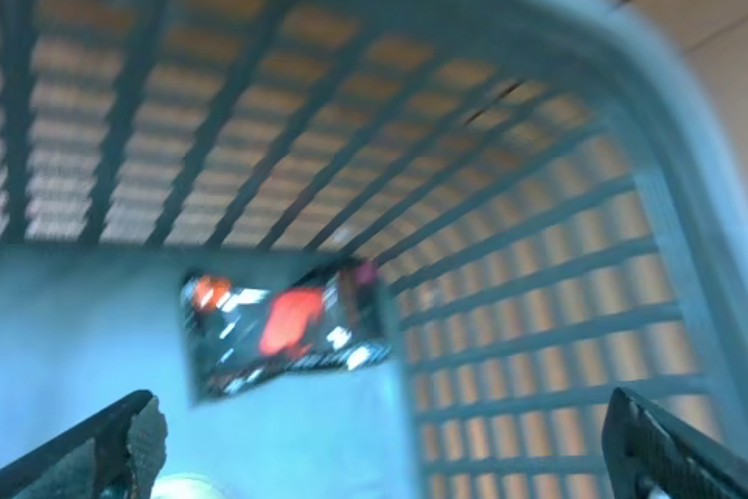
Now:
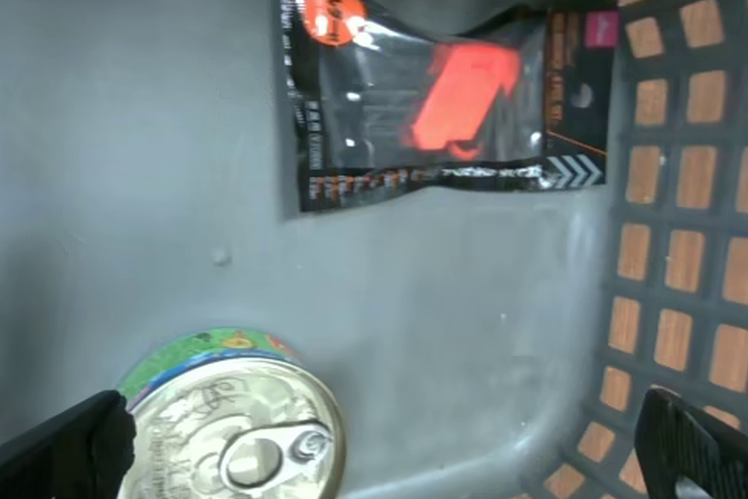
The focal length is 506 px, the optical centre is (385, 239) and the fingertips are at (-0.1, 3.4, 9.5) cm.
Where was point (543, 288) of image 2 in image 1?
[374, 429]
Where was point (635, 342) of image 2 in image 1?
[443, 451]
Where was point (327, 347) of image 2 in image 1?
[230, 485]
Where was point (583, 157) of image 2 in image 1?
[375, 343]
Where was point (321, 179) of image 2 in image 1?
[211, 378]
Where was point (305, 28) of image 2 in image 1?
[197, 301]
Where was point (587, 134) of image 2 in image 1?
[373, 329]
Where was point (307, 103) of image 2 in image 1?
[200, 338]
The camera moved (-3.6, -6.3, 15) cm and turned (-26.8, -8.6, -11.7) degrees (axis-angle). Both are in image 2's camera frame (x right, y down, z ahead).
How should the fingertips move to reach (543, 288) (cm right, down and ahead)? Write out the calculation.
Same point in image 1: (374, 429)
Lens distortion: small
Without the rotation = (374, 429) rotated by (26.8, 8.6, 11.7) degrees = (437, 187)
Parallax in x = 437 - 543 = -106 px
Pixels from centre = 437 - 385 = 52 px
Depth = (focal length * move right - pixels from centre * move ahead) / parallax = (506 * (-3.6) - 52 * 15) / (-106) = (-1821.6 - 780) / (-106) = -2601.6 / (-106) = 24.5 cm
Right of the camera = (x - centre x) * depth / focal length = (543 - 385) * 24.5 / 506 = 7.7 cm
Down from the camera = (y - centre y) * depth / focal length = (288 - 239) * 24.5 / 506 = 2.4 cm
From the fingertips = (right, down, depth) - fingertips = (7.7, 2.4, 24.5) - (-0.1, 3.4, 9.5) = (7.8, -1.0, 15.0) cm
Between the fingers? no
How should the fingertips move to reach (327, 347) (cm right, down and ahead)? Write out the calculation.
Same point in image 1: (230, 485)
Lens distortion: small
Without the rotation = (230, 485) rotated by (26.8, 8.6, 11.7) degrees = (303, 205)
Parallax in y = 205 - 347 = -142 px
Pixels from centre = 205 - 239 = -34 px
Depth = (focal length * move down - pixels from centre * move ahead) / parallax = (506 * (-6.3) - (-34) * 15) / (-142) = (-3187.8 - (-510)) / (-142) = -2677.8 / (-142) = 18.9 cm
Right of the camera = (x - centre x) * depth / focal length = (327 - 385) * 18.9 / 506 = -2.2 cm
Down from the camera = (y - centre y) * depth / focal length = (347 - 239) * 18.9 / 506 = 4.0 cm
From the fingertips = (right, down, depth) - fingertips = (-2.2, 4.0, 18.9) - (-0.1, 3.4, 9.5) = (-2.1, 0.6, 9.4) cm
Between the fingers? no
